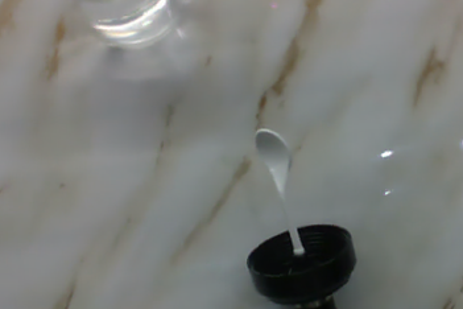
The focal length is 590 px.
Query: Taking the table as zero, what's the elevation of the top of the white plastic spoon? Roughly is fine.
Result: Its top is 7 cm up.
